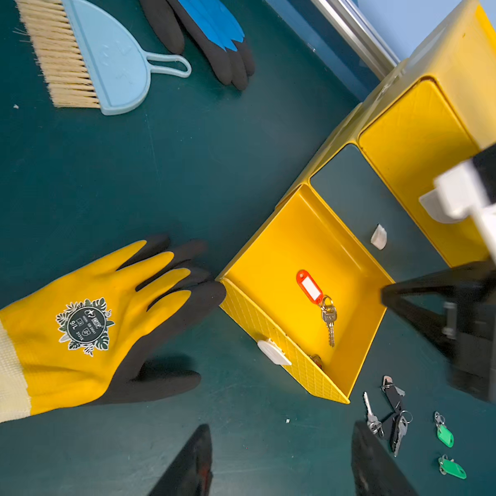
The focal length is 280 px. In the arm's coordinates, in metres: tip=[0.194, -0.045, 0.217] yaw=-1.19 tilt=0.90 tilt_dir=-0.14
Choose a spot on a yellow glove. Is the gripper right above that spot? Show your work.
Yellow glove: at (60, 352)
Going straight down, the gripper lands at: (173, 376)
Gap right in the image: about -0.083 m
Gap up in the image: about 0.020 m
Image right, in the arm's axes = (cos(yaw), sin(yaw)) = (cos(-1.19), sin(-1.19)) = (0.372, -0.928)
Image up, in the arm's axes = (-sin(yaw), cos(yaw)) = (0.928, 0.372)
Move = gap right * image right + gap up * image up = -0.083 * (0.372, -0.928) + 0.020 * (0.928, 0.372) = (-0.012, 0.084) m
Goal = tip + move = (0.194, -0.045) + (-0.012, 0.084) = (0.182, 0.039) m
Distance to move = sqrt((-0.012)^2 + 0.084^2) = 0.085 m
Lined up (within 0.02 m)? 0.085 >= 0.02, so no
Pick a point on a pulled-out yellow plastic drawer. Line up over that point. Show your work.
Pulled-out yellow plastic drawer: at (302, 240)
Going straight down, the gripper lands at: (173, 376)
Gap right in the image: about 0.154 m
Gap up in the image: about 0.153 m
Image right, in the arm's axes = (cos(yaw), sin(yaw)) = (cos(-1.19), sin(-1.19)) = (0.372, -0.928)
Image up, in the arm's axes = (-sin(yaw), cos(yaw)) = (0.928, 0.372)
Move = gap right * image right + gap up * image up = 0.154 * (0.372, -0.928) + 0.153 * (0.928, 0.372) = (0.199, -0.086) m
Goal = tip + move = (0.194, -0.045) + (0.199, -0.086) = (0.393, -0.131) m
Distance to move = sqrt(0.199^2 + (-0.086)^2) = 0.217 m
Lined up before moving (within 0.02 m)? 0.217 >= 0.02, so no
